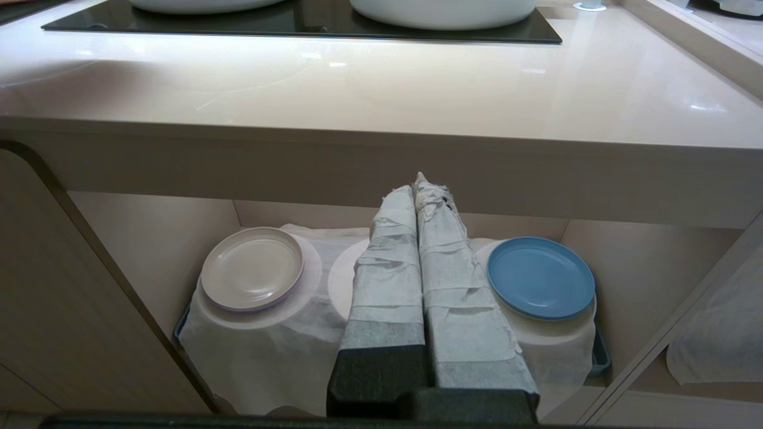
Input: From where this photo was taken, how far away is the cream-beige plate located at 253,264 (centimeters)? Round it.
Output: 76 cm
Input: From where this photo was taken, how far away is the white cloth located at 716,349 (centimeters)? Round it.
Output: 68 cm
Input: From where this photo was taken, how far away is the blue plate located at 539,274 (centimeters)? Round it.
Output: 74 cm
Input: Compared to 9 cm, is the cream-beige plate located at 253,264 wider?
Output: yes
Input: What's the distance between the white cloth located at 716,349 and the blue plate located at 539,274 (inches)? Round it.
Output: 13 in
